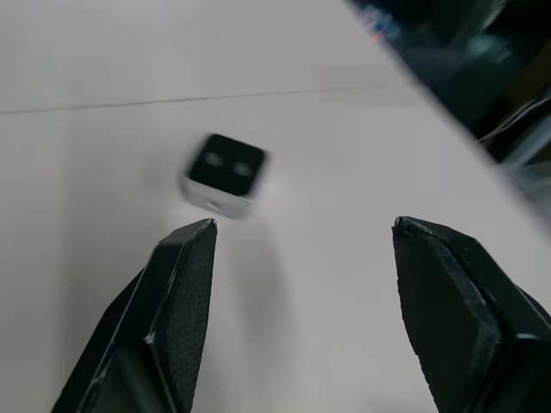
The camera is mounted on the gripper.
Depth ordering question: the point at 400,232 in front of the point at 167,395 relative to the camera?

no

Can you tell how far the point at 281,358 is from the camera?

It's about 15.4 centimetres away.

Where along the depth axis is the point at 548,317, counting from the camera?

Maybe 5.9 centimetres.

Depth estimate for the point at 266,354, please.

Estimated at 15.5 centimetres.

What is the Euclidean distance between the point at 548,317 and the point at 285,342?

~11.9 centimetres

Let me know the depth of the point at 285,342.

Around 16.1 centimetres.

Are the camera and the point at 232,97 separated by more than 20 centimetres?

yes

